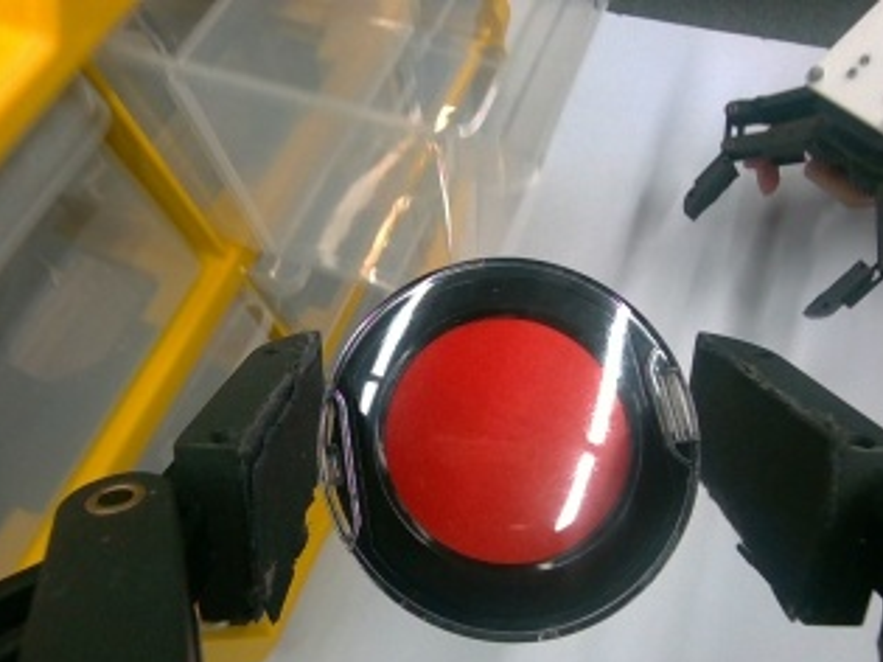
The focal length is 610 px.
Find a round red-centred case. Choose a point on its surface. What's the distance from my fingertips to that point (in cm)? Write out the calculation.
Where the fingertips would meet: at (506, 377), depth ~ 11.4 cm
Round red-centred case: at (508, 441), depth ~ 8.6 cm
Ahead = object depth - fingertip depth = 8.6 - 11.4 = -2.8 cm
Right of the fingertips ~ -0.2 cm
Down from the fingertips ~ 0.7 cm
Distance = sqrt(ahead**2 + right**2 + down**2) = sqrt((-2.8)**2 + (-0.2)**2 + 0.7**2) = 2.9 cm
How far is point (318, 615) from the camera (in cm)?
35.3
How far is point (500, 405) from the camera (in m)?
0.087
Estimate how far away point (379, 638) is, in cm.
34.7
